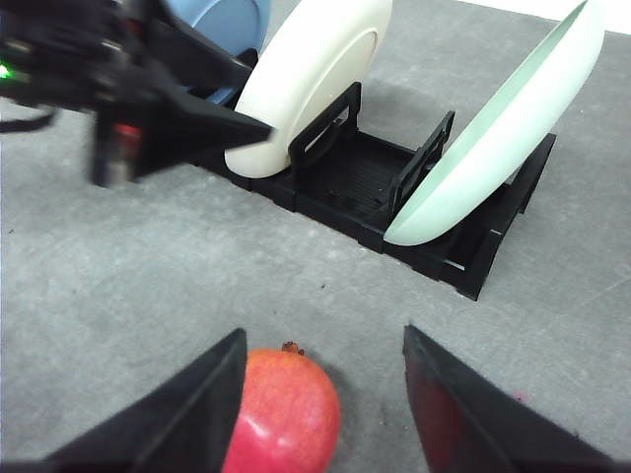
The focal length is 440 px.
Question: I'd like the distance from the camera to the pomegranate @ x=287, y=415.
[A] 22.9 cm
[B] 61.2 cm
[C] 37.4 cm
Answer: [A]

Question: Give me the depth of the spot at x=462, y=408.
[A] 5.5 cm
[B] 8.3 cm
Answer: [B]

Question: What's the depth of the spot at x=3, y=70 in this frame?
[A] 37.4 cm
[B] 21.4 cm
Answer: [B]

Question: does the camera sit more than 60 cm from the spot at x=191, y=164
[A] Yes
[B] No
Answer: [B]

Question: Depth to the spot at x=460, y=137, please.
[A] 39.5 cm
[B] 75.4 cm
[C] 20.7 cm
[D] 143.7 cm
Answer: [A]

